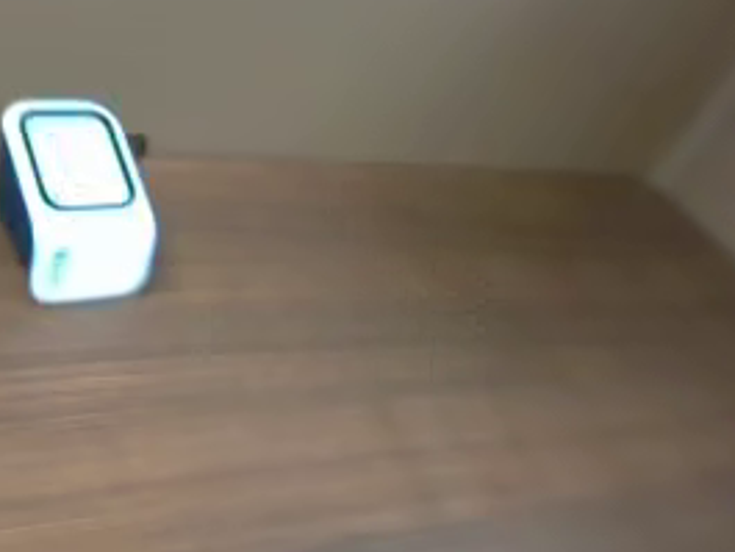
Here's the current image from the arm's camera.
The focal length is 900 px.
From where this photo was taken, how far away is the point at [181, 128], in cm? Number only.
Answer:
77.1
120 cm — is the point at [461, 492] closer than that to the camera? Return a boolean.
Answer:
true
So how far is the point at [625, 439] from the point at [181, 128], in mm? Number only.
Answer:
437
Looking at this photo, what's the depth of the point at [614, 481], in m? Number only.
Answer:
0.699
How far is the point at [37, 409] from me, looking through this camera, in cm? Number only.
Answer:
51.4
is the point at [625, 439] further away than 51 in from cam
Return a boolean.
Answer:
false
